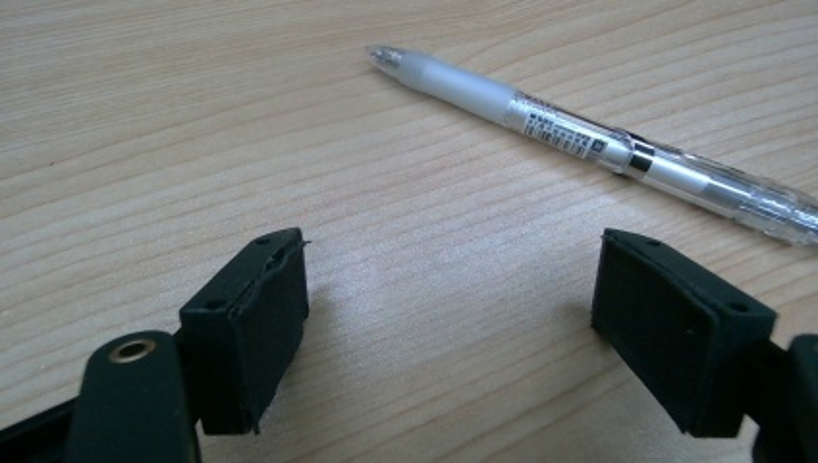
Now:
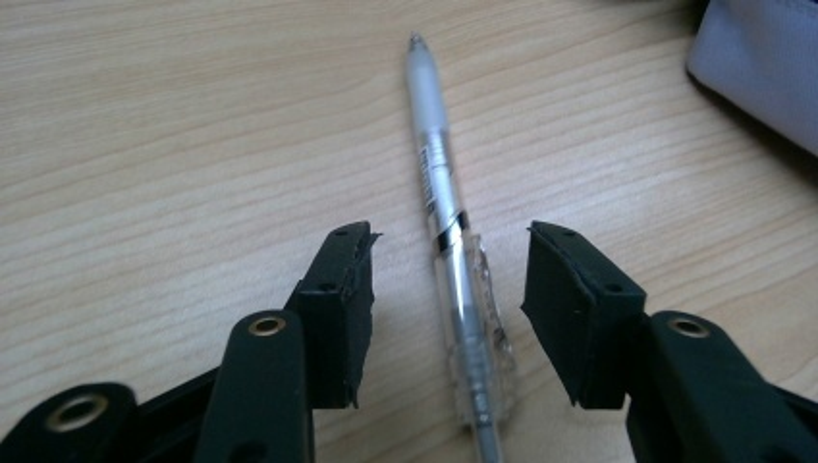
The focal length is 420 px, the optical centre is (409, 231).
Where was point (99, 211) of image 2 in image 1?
[158, 184]
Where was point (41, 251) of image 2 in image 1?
[100, 225]
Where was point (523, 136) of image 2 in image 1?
[598, 108]
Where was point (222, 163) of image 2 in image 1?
[283, 136]
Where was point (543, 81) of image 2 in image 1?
[613, 54]
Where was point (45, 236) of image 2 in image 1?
[104, 210]
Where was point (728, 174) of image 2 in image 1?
out of view
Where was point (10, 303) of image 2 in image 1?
[71, 277]
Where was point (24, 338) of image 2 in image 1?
[86, 313]
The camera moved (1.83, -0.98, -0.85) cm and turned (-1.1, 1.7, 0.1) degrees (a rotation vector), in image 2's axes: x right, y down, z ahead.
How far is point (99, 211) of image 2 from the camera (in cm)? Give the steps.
Same point in image 1: (158, 184)
Lens distortion: small
Without the rotation = (158, 184) rotated by (1.1, -1.7, -0.1) degrees = (140, 175)
Disparity in x = 140 - 99 = 41 px
Pixels from centre = 140 - 409 = -269 px
Depth = (focal length × move right - pixels from centre × move ahead) / disparity = (420 × 1.83 - (-269) × (-0.85)) / 41 = (768.6 - 228.65) / 41 = 539.95 / 41 = 13.2 cm
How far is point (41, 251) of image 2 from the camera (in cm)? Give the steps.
Same point in image 1: (100, 225)
Lens distortion: small
Without the rotation = (100, 225) rotated by (1.1, -1.7, -0.1) degrees = (80, 217)
Disparity in x = 80 - 41 = 39 px
Pixels from centre = 80 - 409 = -329 px
Depth = (focal length × move right - pixels from centre × move ahead) / disparity = (420 × 1.83 - (-329) × (-0.85)) / 39 = (768.6 - 279.65) / 39 = 488.95 / 39 = 12.5 cm
